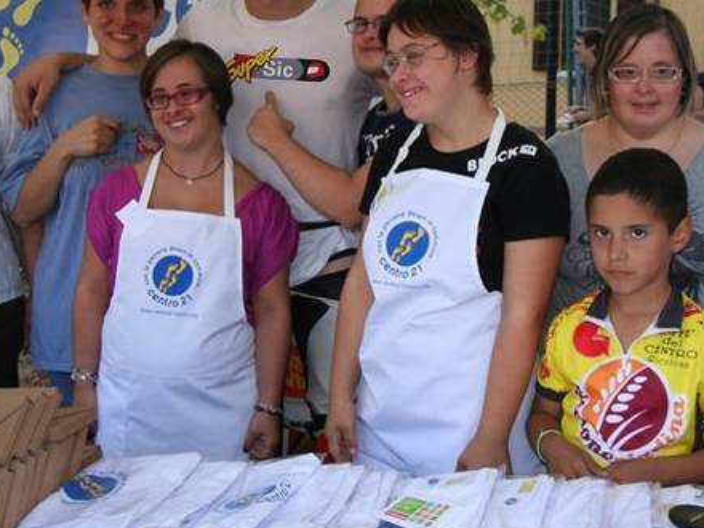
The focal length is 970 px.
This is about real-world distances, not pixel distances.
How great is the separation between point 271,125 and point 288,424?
35.7 inches

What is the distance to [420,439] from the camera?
2.00 metres

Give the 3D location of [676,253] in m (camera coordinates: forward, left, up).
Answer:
(2.02, -0.68, 0.02)

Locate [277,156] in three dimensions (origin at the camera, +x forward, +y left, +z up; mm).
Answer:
(2221, 168, 248)

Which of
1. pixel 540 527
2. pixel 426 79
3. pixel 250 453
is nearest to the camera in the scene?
pixel 540 527

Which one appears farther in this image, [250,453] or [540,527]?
[250,453]

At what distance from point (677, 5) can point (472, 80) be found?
1430 cm

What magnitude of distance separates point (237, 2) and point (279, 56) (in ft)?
0.80

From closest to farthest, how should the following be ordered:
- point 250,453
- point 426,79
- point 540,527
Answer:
point 540,527, point 426,79, point 250,453

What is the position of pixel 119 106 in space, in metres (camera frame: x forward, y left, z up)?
(2.57, 0.61, 0.42)

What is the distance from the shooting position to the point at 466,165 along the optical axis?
74.8 inches

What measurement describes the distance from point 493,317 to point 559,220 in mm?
232

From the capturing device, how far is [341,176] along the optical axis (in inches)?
87.2

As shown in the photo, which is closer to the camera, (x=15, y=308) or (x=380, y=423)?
(x=380, y=423)

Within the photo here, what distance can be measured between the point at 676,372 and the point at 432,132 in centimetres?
67

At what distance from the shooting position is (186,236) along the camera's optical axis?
2153mm

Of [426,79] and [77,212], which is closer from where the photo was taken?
[426,79]

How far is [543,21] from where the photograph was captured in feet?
46.8

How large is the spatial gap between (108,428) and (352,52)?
110 cm

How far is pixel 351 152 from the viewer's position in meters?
2.60

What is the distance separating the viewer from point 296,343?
264cm

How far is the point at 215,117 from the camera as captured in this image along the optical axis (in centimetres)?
226

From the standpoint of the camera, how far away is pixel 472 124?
193 centimetres
